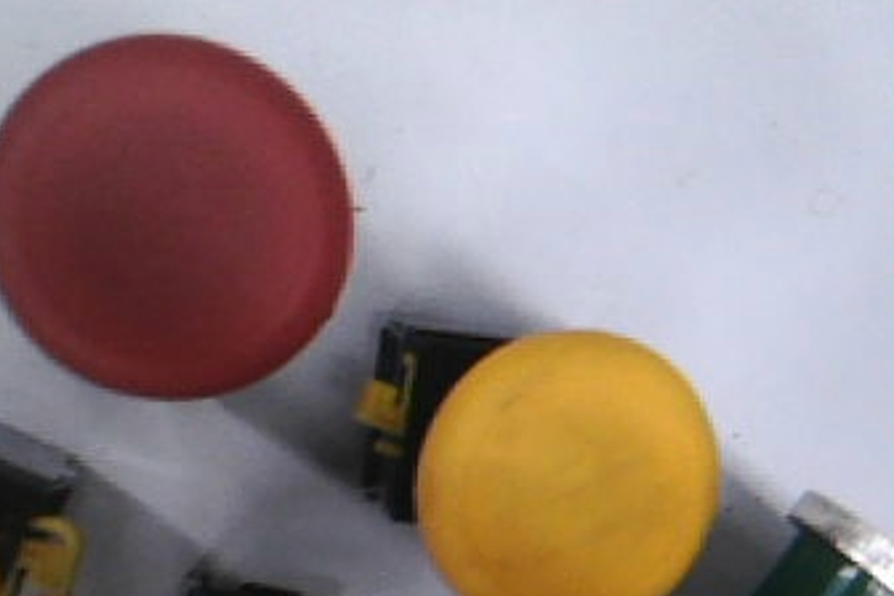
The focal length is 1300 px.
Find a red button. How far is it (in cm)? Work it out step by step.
Position in the image: (168, 216)
Opposite edges: (167, 35), (167, 397)
Span in the image = 397 − 35 = 362 px
Physical span ≈ 3.8 cm
Distance from the camera = focal length × physical span ÷ span in the image = 1300 × 3.8 ÷ 362 = 13.6 cm
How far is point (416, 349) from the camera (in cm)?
19.0
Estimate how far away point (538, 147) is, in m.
0.224
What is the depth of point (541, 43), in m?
0.222
